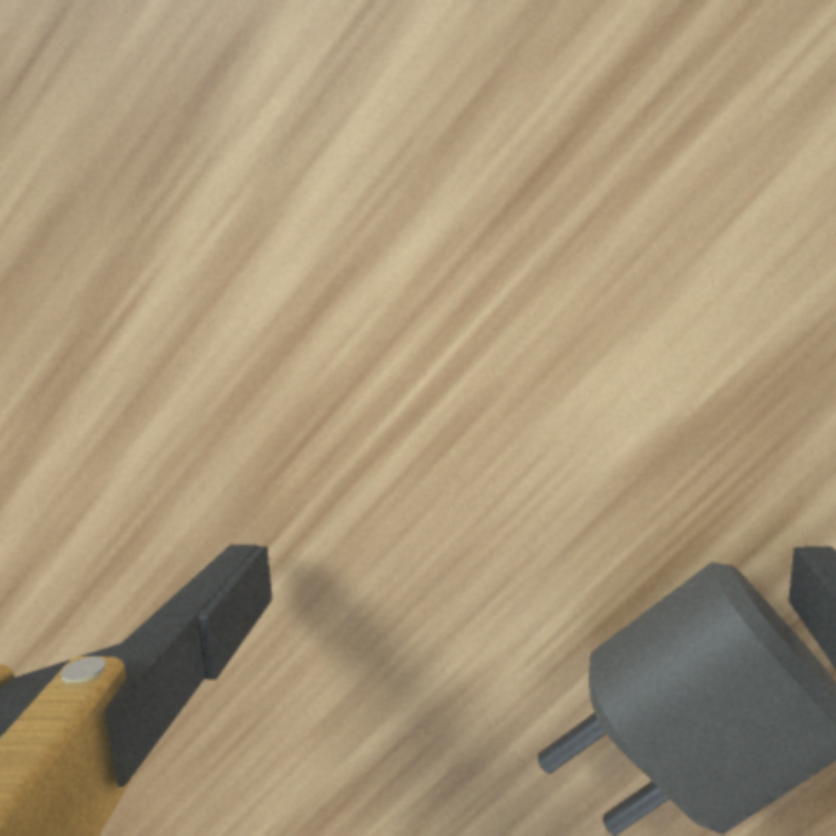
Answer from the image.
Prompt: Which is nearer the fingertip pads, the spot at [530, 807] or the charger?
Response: the charger

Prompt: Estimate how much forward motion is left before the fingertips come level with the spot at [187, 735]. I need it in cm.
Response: 0.9 cm

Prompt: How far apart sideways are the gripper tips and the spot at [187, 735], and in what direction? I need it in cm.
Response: left: 7.1 cm

